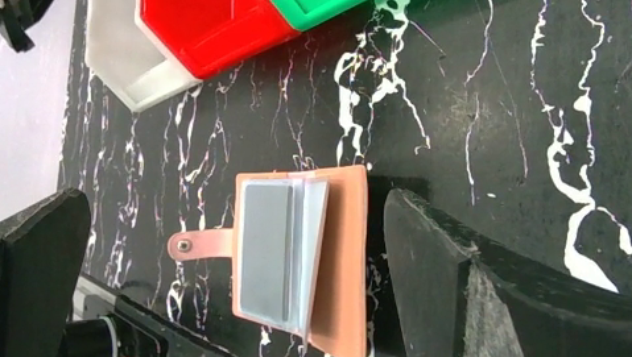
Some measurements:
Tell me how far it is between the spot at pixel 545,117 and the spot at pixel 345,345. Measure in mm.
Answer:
152 millimetres
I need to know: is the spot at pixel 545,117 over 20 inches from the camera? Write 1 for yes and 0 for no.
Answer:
0
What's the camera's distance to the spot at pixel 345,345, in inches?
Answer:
12.2 inches
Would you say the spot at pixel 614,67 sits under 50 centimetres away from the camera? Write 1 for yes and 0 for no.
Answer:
1
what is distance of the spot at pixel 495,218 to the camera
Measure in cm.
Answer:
27.6 centimetres
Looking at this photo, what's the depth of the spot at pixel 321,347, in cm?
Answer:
33.0 centimetres
